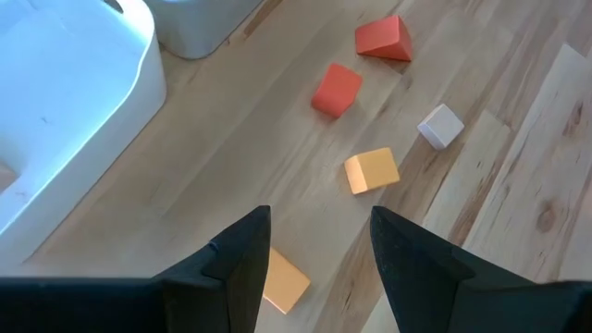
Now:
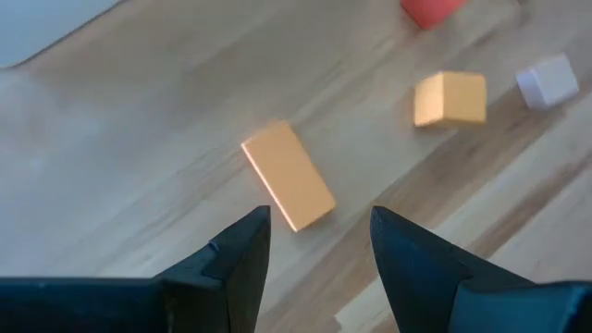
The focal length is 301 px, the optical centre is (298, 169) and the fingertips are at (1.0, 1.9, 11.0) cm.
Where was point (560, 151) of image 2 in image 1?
[471, 171]
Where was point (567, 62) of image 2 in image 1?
[449, 109]
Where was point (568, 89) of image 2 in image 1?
[456, 129]
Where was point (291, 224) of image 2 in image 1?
[280, 310]
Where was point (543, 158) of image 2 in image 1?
[460, 182]
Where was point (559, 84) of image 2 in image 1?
[448, 128]
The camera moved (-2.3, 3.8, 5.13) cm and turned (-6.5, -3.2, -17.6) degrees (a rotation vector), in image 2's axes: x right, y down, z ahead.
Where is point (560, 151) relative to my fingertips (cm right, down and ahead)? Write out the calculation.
In image 1: (471, 171)
Lens distortion: small
With the camera's turn undone = (471, 171) rotated by (6.5, 3.2, 17.6) degrees = (489, 193)
Shift in x = 489 - 560 = -71 px
Pixels from centre = 489 - 298 = 191 px
Depth = (focal length * move right - pixels from centre * move ahead) / shift = (301 * (-2.3) - 191 * 5.13) / (-71) = (-692.3 - 979.83) / (-71) = -1672.13 / (-71) = 23.6 cm
Right of the camera: about 20.9 cm
Down from the camera: about -1.4 cm
Offset = (right, down, depth) - fingertips = (20.9, -1.4, 23.6) - (1.0, 1.9, 11.0) = (19.9, -3.3, 12.6) cm
Is that point where the fingertips would close? no
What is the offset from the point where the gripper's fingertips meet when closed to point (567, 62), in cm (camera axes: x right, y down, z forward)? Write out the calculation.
In image 1: (449, 109)
Lens distortion: small
With the camera's turn undone = (449, 109) rotated by (6.5, 3.2, 17.6) degrees = (491, 125)
Shift in x = 491 - 567 = -76 px
Pixels from centre = 491 - 298 = 193 px
Depth = (focal length * move right - pixels from centre * move ahead) / shift = (301 * (-2.3) - 193 * 5.13) / (-76) = (-692.3 - 990.09) / (-76) = -1682.39 / (-76) = 22.1 cm
Right of the camera: about 20.1 cm
Down from the camera: about -8.0 cm
Offset = (right, down, depth) - fingertips = (20.1, -8.0, 22.1) - (1.0, 1.9, 11.0) = (19.1, -9.9, 11.1) cm
Is that point where the fingertips would close? no
